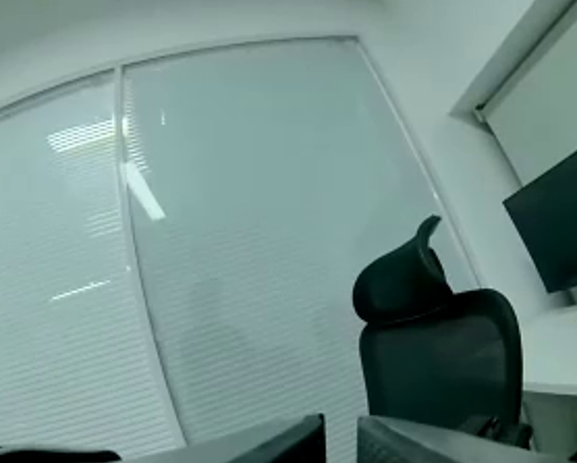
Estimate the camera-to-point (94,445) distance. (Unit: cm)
In camera coordinates, point (94,445) has a depth of 83.1 centimeters.

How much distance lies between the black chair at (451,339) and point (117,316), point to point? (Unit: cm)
The Euclidean distance from the black chair at (451,339) to point (117,316) measures 101.9 centimeters.

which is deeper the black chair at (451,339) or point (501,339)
Of the pair the black chair at (451,339) and point (501,339), the one farther out is the black chair at (451,339).

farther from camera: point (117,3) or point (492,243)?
Between point (492,243) and point (117,3), the one that lies farther from the camera is point (117,3).

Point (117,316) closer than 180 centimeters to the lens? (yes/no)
Yes.

